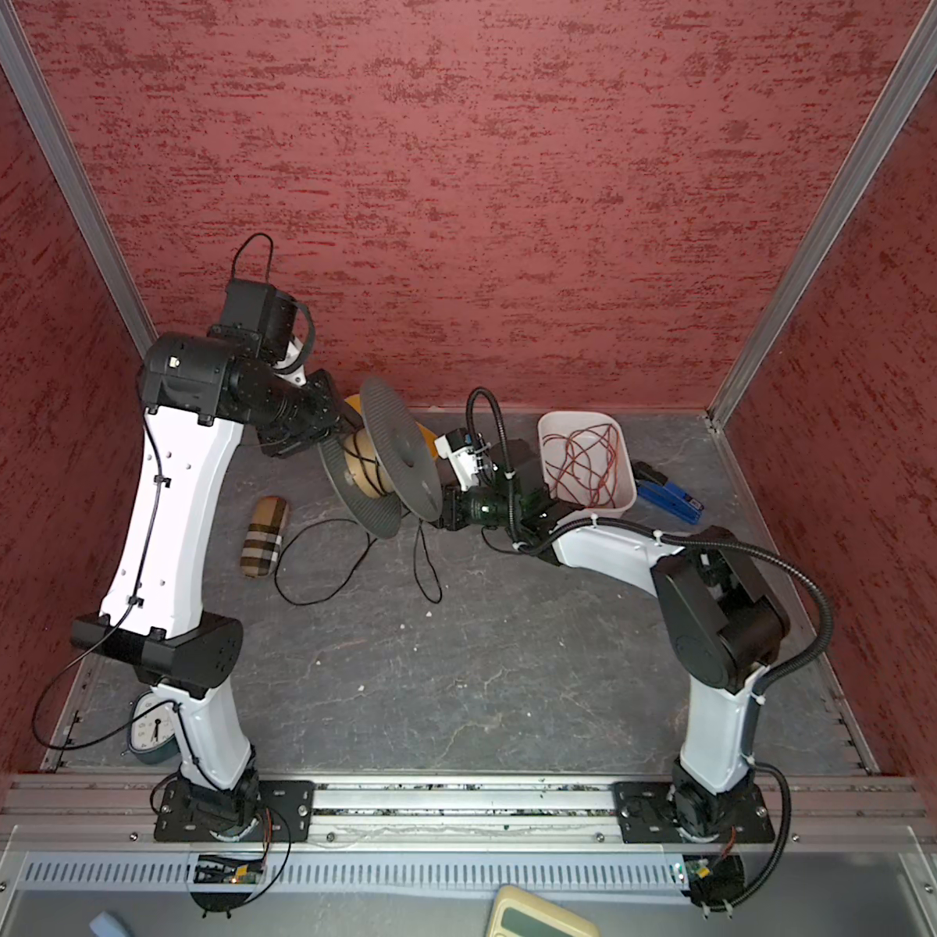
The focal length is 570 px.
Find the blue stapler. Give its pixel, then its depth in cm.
(666, 495), 106.1 cm
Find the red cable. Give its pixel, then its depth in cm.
(593, 449), 116.4 cm
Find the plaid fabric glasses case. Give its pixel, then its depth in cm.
(268, 517), 101.8 cm
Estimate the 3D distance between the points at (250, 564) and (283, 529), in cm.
9.0
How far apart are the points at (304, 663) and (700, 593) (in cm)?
61.1
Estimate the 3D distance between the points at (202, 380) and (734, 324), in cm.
103.4
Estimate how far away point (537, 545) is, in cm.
72.2
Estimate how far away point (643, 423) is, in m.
1.22
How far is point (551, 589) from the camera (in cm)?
97.4
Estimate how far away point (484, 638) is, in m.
0.92
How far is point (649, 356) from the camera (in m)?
1.16
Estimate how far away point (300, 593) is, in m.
0.97
